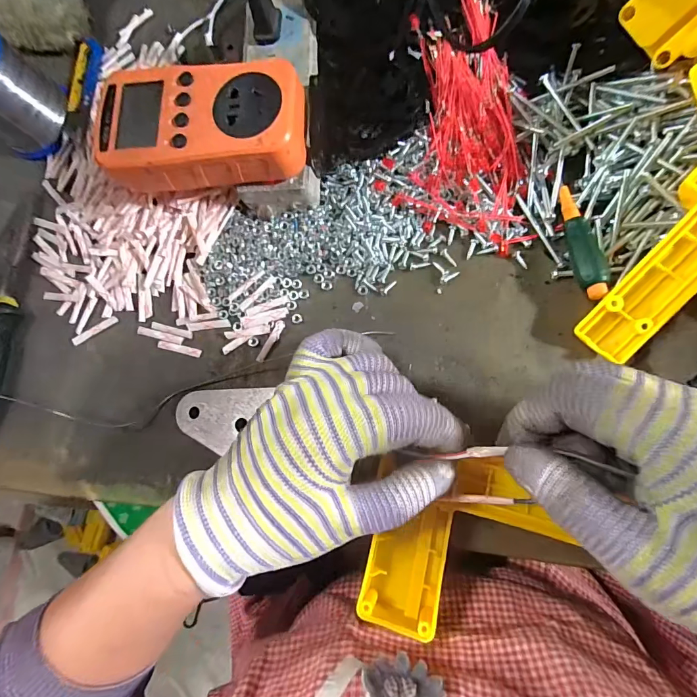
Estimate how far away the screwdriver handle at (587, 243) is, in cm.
24.8
